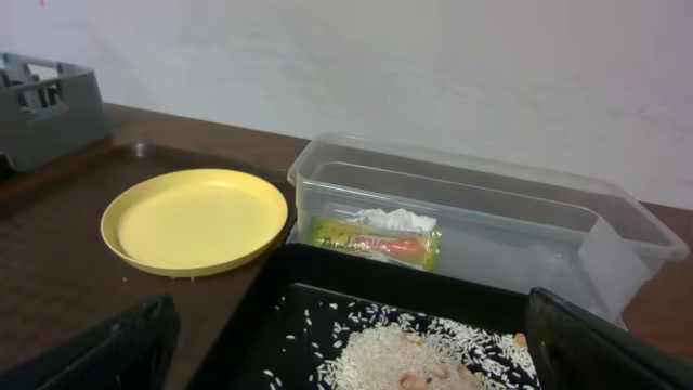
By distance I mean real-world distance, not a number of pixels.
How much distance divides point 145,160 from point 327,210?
32.5cm

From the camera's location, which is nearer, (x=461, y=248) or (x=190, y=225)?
(x=461, y=248)

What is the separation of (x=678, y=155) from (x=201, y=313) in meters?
0.676

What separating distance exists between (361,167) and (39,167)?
16.95 inches

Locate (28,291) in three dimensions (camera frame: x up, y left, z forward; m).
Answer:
(-0.082, 0.261, 0.288)

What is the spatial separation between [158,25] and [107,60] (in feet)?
0.455

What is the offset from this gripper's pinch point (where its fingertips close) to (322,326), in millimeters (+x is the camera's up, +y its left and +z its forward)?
(-75, 17, 194)

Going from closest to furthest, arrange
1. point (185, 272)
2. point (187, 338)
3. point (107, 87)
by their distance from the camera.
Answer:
point (187, 338)
point (185, 272)
point (107, 87)

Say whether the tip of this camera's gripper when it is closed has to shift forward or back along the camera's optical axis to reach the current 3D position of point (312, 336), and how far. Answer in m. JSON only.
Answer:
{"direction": "forward", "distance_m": 0.186}

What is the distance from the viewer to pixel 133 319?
3.15 inches

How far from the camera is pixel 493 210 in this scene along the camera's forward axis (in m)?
0.399

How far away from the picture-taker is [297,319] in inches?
11.60

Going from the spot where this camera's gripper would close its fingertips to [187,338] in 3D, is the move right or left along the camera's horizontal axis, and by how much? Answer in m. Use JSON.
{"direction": "left", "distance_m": 0.119}

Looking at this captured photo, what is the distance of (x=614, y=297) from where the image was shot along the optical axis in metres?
0.307

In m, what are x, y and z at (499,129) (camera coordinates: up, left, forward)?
(0.102, -0.248, 0.556)

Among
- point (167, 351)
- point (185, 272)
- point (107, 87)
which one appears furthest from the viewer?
point (107, 87)

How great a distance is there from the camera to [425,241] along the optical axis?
33.8 cm

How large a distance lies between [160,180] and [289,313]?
0.247 meters

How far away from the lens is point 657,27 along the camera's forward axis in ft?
1.494

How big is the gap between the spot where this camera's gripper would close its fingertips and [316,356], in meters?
0.193

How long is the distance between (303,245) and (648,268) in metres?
0.278

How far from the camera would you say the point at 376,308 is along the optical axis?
1.023 ft

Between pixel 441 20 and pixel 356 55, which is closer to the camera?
pixel 441 20

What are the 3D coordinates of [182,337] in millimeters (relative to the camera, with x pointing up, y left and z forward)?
(-110, 123, 267)

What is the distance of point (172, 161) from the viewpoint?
50.6 cm

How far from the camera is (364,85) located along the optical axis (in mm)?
570

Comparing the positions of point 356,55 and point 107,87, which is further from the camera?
point 107,87
